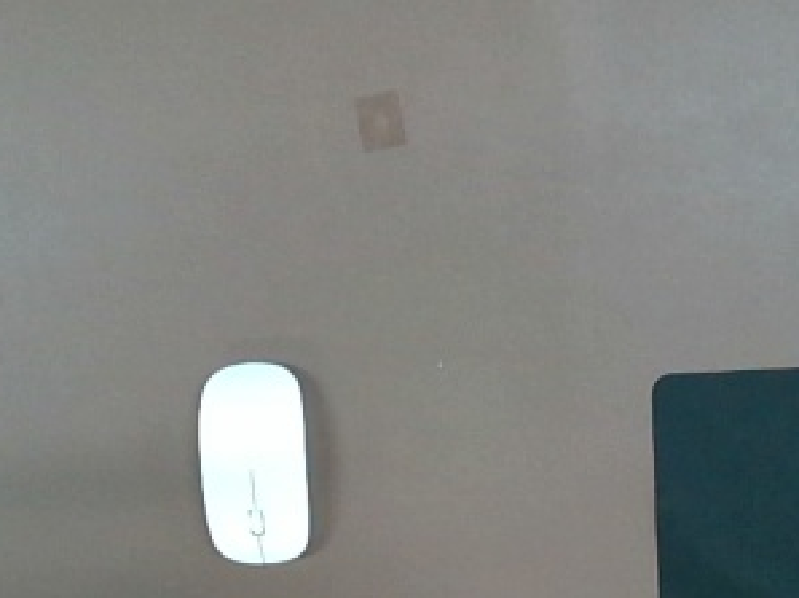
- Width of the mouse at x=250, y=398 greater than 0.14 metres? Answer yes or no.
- No
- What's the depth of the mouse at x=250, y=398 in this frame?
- 57.3 centimetres
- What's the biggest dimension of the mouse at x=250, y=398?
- 11.2 centimetres
